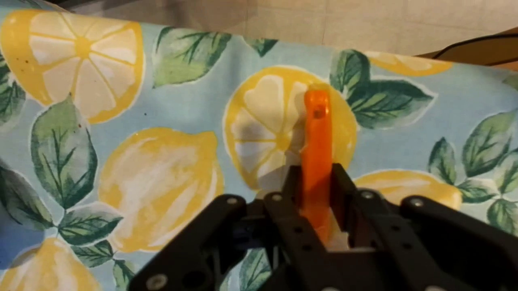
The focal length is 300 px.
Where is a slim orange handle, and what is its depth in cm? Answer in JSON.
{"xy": [317, 150], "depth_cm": 15.3}
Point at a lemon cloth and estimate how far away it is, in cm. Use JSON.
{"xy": [153, 111], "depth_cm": 16.6}
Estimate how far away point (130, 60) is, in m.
0.16
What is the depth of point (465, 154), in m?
0.17
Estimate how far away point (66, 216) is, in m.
0.18
